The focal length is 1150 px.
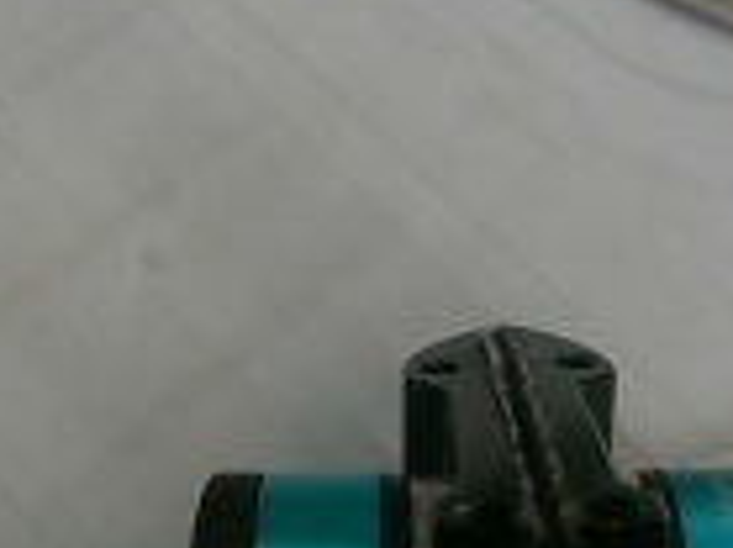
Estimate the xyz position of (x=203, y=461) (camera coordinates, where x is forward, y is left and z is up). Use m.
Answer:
(0.110, 0.016, -0.018)

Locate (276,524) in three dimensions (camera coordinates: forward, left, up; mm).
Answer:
(80, 6, -18)

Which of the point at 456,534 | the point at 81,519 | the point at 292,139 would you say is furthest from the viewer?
the point at 292,139

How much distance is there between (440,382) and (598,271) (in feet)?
0.134

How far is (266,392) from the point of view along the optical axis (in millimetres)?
113

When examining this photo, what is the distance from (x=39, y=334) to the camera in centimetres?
11.4

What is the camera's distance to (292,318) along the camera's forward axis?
0.117 metres

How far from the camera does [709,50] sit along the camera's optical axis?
0.453ft

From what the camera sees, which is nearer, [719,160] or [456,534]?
[456,534]

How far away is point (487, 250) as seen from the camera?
0.123 meters

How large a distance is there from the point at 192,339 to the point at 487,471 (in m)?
0.045

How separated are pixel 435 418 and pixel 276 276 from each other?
0.035 m

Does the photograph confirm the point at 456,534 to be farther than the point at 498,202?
No

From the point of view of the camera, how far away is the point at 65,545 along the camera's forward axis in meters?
0.105

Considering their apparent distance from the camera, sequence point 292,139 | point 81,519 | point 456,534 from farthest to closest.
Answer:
1. point 292,139
2. point 81,519
3. point 456,534

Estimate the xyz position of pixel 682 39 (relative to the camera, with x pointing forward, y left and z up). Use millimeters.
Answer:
(138, -38, 27)

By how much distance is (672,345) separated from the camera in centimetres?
12.1

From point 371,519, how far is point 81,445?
0.040m

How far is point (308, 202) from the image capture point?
0.123 m

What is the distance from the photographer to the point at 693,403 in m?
0.118

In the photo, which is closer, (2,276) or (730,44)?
(2,276)

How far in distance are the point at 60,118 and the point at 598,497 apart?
0.247 feet

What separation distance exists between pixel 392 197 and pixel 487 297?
15 mm
